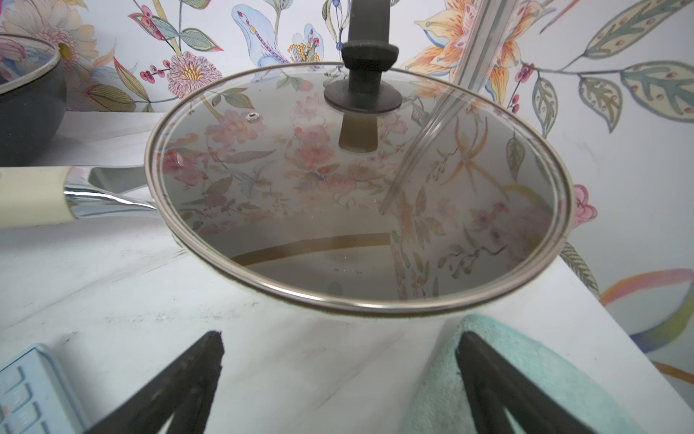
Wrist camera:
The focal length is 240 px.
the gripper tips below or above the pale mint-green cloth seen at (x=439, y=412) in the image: above
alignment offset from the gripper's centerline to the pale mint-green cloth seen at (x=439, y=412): right 2.3 in, down 3.1 in
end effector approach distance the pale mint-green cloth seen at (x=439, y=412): 0.7 in
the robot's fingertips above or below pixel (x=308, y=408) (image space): above
